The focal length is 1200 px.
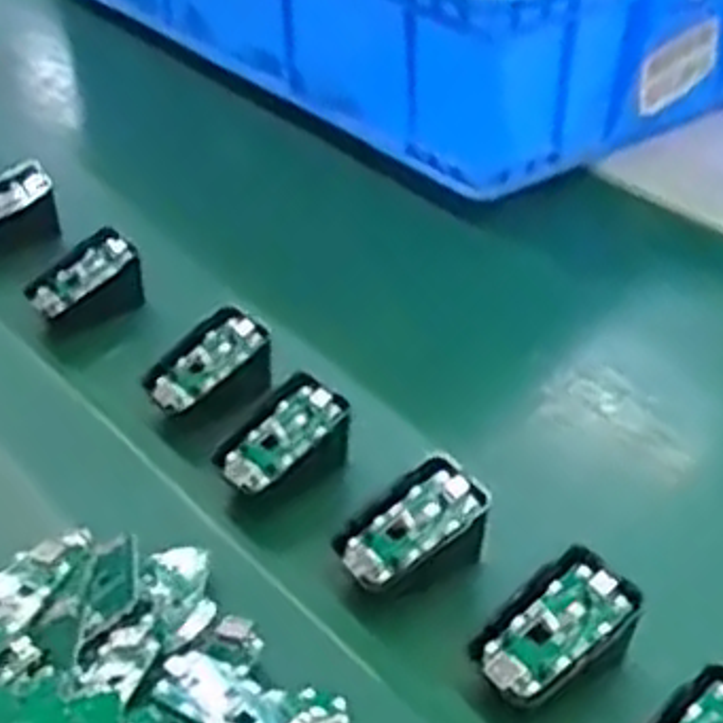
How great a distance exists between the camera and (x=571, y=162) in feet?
2.772

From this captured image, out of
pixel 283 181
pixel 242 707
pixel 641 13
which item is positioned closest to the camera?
pixel 242 707

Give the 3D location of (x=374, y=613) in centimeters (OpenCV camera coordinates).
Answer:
(0.6, 11.7, 55.4)

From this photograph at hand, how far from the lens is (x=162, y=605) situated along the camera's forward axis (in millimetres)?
495

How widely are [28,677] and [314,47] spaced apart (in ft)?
1.839

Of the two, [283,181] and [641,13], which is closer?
[641,13]

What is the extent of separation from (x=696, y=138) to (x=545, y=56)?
0.179 metres

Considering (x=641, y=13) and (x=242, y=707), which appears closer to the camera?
(x=242, y=707)

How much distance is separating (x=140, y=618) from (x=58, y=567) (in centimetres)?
6.0

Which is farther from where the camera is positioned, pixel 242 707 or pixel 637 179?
pixel 637 179

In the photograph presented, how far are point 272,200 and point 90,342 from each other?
288 millimetres

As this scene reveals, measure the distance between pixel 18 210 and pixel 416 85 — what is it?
10.95 inches

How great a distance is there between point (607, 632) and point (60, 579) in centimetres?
23.7

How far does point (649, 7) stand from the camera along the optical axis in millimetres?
810

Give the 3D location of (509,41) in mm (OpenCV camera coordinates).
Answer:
(92, -200, 755)

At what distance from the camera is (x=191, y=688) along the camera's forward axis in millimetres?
456

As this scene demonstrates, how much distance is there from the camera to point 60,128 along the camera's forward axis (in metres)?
1.069

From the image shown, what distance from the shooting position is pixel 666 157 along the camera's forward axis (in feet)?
2.871

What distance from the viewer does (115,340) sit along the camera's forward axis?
706 millimetres

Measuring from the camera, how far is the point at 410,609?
1.827ft

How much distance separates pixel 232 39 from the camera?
38.70 inches

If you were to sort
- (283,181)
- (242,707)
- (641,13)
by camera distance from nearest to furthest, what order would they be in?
(242,707), (641,13), (283,181)

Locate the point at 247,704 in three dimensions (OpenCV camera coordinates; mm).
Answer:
(-44, 132, 460)
